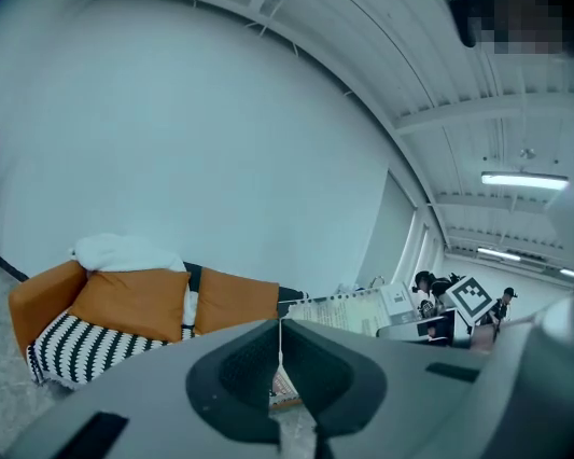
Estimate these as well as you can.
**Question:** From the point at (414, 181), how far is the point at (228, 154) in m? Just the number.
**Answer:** 3.0

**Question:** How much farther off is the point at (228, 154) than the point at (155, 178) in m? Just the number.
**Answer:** 0.2

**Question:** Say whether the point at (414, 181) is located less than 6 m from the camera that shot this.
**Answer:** Yep

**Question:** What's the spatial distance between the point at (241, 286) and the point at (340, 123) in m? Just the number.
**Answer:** 1.7

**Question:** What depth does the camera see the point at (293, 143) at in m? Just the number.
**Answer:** 1.2

